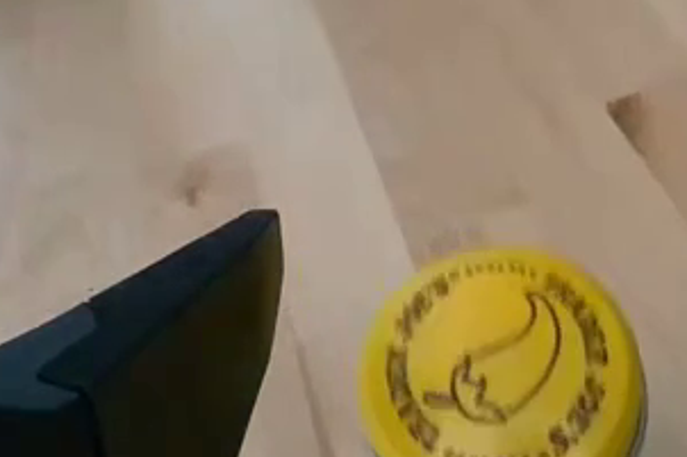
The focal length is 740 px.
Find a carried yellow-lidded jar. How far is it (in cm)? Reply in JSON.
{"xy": [503, 401], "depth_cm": 11.6}
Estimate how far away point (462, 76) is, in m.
0.313
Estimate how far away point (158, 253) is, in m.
0.275
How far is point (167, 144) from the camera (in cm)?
31.1
